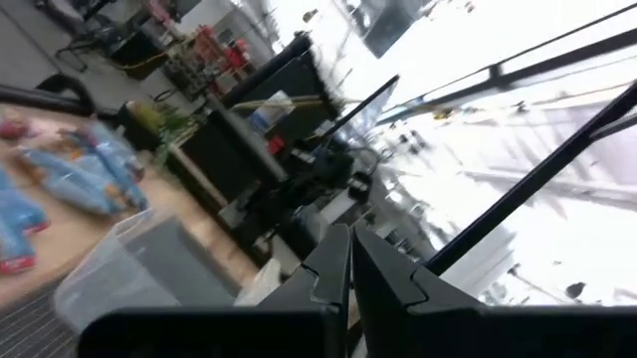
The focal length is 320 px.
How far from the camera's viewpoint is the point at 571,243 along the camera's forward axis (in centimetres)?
298.1

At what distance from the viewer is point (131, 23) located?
3362 millimetres

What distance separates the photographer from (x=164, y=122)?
68.0cm

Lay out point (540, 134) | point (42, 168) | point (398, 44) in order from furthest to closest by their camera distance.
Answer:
point (398, 44), point (540, 134), point (42, 168)

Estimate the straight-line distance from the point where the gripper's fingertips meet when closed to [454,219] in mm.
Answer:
3720

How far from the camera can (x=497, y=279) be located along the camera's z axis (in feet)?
10.396

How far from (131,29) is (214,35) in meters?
0.820

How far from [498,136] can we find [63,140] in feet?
12.608

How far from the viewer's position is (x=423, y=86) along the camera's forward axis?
11.935 feet

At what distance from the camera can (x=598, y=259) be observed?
279.9cm

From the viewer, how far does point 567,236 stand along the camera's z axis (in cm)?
300.8

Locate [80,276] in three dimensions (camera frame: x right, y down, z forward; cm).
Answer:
(-22.0, 8.7, 29.1)

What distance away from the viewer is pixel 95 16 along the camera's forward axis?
309.0 centimetres

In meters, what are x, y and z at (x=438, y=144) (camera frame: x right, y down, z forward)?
(1.341, -0.425, 3.681)

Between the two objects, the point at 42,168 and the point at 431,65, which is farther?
the point at 431,65

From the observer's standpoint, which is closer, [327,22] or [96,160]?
[96,160]

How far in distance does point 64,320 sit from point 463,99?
9.203 ft

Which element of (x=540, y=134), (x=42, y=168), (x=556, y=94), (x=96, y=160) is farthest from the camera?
(x=540, y=134)

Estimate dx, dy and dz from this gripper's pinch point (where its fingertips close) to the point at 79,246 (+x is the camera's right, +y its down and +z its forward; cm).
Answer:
(-28.7, 5.5, 25.5)

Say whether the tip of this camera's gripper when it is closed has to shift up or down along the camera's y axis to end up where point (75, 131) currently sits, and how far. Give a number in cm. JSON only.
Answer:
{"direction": "up", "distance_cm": 9.6}

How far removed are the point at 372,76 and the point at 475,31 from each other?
1.543 metres

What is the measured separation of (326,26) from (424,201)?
7.889 feet

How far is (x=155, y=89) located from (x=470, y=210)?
11.622 ft

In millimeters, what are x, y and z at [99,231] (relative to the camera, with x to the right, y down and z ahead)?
(-283, 63, 407)

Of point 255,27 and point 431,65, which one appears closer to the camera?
point 431,65

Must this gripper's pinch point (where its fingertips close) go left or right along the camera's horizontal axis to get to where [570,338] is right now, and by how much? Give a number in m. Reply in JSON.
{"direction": "right", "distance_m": 0.018}

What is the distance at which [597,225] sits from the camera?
9.054 ft
